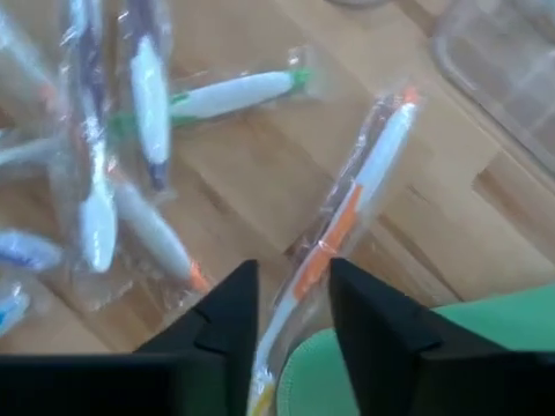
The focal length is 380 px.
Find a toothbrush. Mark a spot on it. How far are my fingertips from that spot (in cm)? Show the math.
Where the fingertips would meet: at (300, 270), depth: about 10.9 cm
Toothbrush: at (147, 65), depth: about 16.9 cm
Forward = object depth - fingertip depth = 16.9 - 10.9 = 6.0 cm
Right of the fingertips: about -6.4 cm
Down from the fingertips: about -8.3 cm
Straight-line distance = sqrt(forward^2 + right^2 + down^2) = sqrt(6.0^2 + (-6.4)^2 + (-8.3)^2) = 12.1 cm
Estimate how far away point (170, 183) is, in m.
0.173
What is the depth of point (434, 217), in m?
0.177
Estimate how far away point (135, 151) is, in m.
0.165
